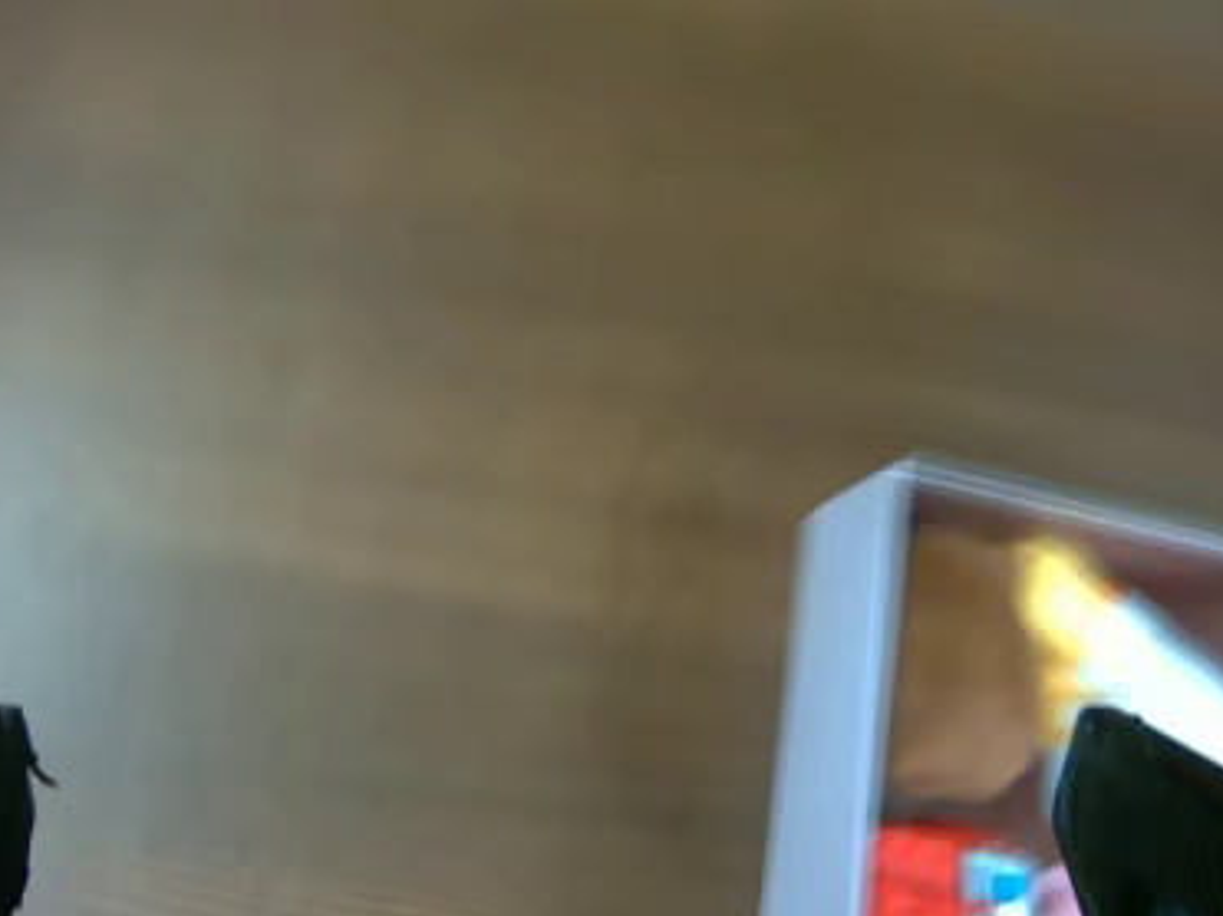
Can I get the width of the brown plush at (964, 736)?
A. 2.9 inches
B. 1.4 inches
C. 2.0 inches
C
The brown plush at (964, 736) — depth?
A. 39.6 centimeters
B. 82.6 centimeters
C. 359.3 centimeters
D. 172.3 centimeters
A
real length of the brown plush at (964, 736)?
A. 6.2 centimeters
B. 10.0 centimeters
B
